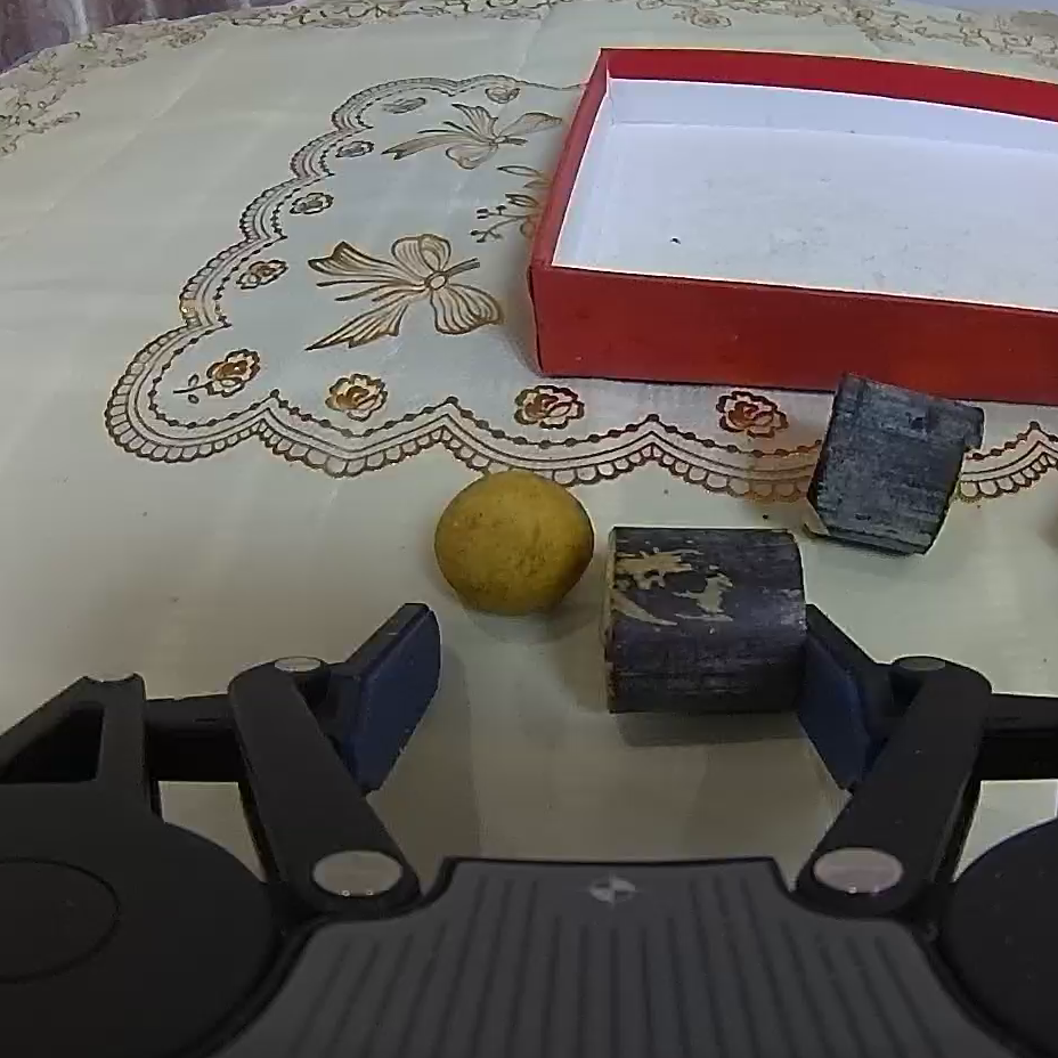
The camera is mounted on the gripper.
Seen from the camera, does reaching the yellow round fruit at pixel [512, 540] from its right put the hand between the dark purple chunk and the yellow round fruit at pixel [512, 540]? yes
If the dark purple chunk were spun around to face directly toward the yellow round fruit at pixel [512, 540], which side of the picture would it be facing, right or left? left
